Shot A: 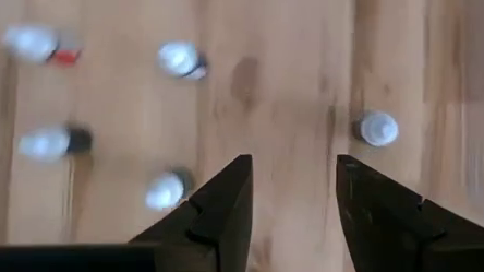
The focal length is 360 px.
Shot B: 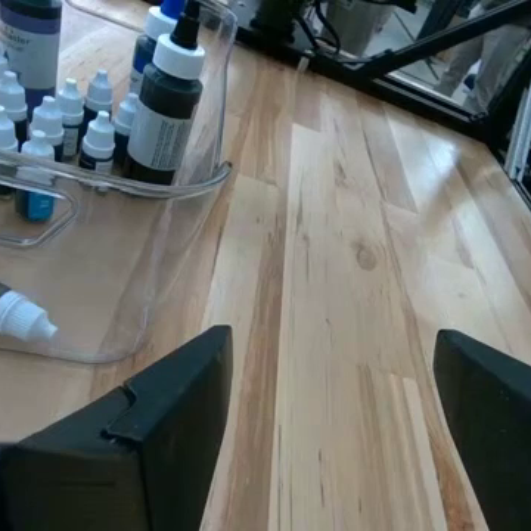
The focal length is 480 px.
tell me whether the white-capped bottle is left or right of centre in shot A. right
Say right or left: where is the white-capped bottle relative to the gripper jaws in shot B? left
